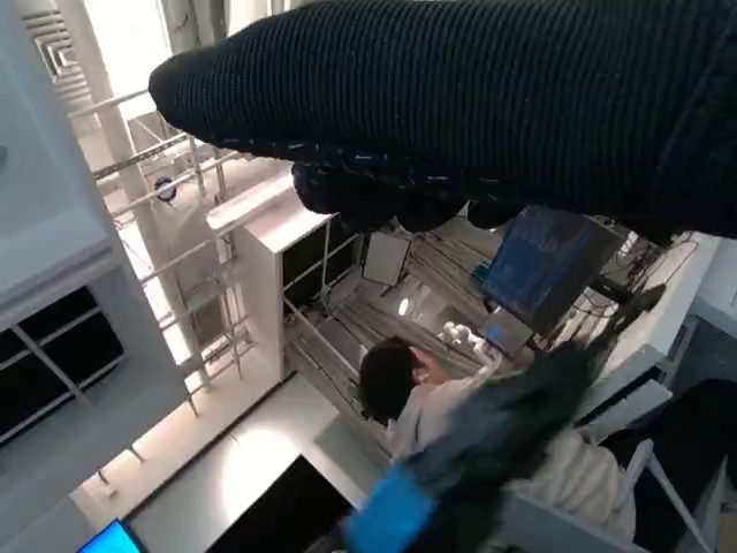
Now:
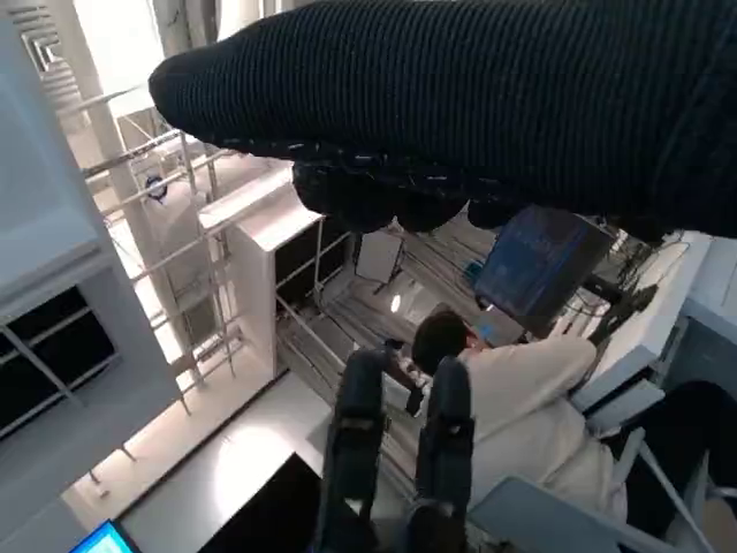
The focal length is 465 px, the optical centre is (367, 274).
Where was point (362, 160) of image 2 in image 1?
on the gripper
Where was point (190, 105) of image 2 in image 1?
on the gripper
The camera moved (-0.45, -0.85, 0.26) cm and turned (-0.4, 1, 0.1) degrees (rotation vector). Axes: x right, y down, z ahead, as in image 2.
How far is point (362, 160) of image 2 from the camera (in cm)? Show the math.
In image 1: it moves with the camera, so can't triangulate
Depth: about 7.4 cm
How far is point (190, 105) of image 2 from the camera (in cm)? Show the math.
In image 1: it moves with the camera, so can't triangulate
Depth: about 8.0 cm
